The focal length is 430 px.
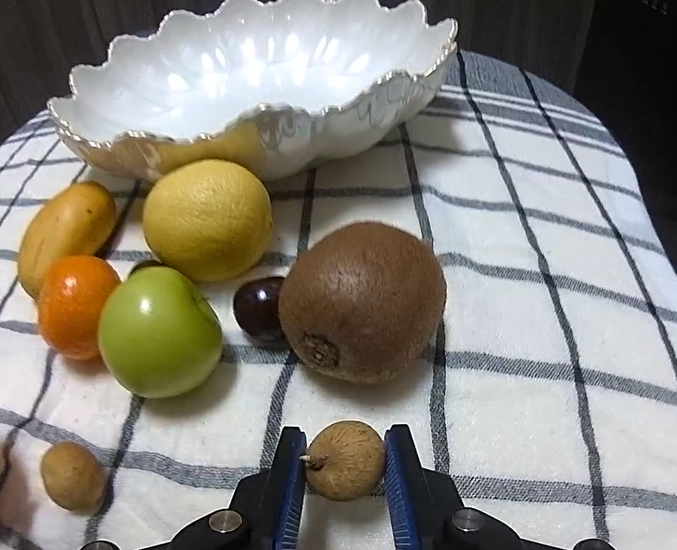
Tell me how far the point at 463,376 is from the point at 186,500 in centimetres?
11.5

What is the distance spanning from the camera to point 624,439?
5.40 inches

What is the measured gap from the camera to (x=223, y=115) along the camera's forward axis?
11.98 inches

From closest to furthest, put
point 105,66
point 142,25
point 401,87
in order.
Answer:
point 401,87 → point 105,66 → point 142,25

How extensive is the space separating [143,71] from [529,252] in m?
0.333

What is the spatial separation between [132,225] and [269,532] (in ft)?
0.705

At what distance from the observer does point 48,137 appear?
1.103 ft

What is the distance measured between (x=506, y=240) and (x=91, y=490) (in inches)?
8.61

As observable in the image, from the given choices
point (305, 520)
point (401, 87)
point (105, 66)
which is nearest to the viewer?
point (305, 520)

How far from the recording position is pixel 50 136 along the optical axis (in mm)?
336

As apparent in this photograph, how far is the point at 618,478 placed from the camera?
126 mm

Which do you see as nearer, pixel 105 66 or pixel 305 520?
pixel 305 520

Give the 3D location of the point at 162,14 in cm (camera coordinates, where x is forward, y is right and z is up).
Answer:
(71.3, -35.4, 54.3)

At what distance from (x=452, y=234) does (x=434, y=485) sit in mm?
154

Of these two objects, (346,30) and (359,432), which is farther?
(346,30)

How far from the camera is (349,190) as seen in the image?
24.3 centimetres

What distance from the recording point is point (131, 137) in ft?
0.561

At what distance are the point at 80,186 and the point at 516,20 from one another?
0.793 meters

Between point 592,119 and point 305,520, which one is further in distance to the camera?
point 592,119

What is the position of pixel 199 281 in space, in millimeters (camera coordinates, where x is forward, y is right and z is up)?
(189, -63, -2)

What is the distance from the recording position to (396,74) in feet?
0.609

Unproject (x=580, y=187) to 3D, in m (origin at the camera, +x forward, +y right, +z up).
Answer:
(0.246, 0.156, 0.061)

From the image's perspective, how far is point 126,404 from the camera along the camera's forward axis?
15.7cm
